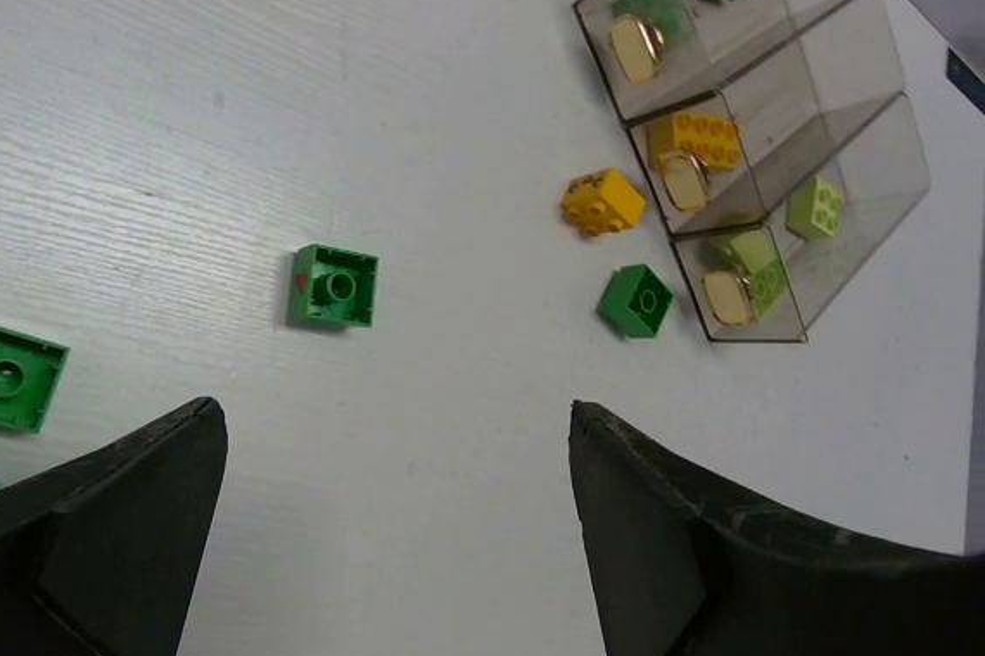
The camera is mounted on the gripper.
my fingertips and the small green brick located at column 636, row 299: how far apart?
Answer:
28.1 centimeters.
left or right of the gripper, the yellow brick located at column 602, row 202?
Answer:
Right.
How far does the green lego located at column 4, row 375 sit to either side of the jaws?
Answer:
13.9 centimeters left.
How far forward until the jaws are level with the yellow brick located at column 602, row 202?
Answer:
21.1 centimeters.
